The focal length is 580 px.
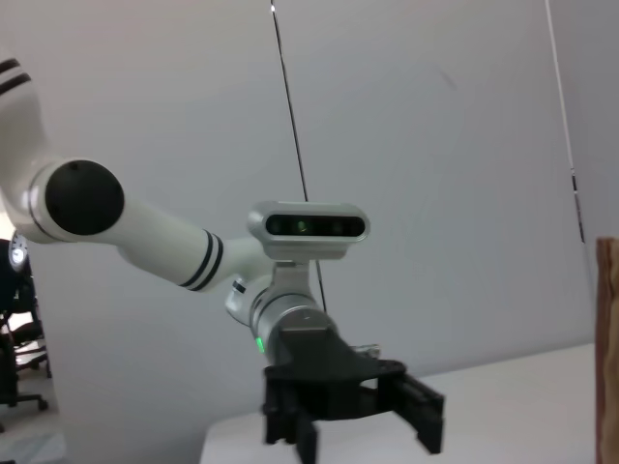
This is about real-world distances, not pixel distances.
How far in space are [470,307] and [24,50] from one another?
0.720 meters

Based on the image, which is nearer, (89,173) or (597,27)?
(89,173)

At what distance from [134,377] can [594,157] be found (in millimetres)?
729

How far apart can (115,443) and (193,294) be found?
234 mm

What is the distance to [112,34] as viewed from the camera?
2.642 feet

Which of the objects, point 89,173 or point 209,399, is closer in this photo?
point 89,173

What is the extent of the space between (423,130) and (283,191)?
22.2cm

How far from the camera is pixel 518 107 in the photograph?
2.839 feet

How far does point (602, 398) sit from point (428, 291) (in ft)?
1.757

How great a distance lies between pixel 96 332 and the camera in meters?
0.823

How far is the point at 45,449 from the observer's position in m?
2.616

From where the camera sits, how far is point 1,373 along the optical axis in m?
3.341

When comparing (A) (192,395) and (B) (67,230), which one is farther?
(A) (192,395)

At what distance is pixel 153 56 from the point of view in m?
0.812

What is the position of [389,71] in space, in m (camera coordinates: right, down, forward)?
(0.105, -0.234, 0.845)

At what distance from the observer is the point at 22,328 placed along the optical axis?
3.920m

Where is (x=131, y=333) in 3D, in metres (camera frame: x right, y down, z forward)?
(-0.260, 0.140, 0.827)

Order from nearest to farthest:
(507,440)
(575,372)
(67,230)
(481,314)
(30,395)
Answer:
(67,230)
(507,440)
(575,372)
(481,314)
(30,395)

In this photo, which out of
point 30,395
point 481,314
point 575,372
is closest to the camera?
point 575,372

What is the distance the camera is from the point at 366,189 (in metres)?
0.852

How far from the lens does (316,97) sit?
0.838m

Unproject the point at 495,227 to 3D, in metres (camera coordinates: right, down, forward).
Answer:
(0.267, -0.009, 0.874)

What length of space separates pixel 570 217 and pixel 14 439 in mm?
2863
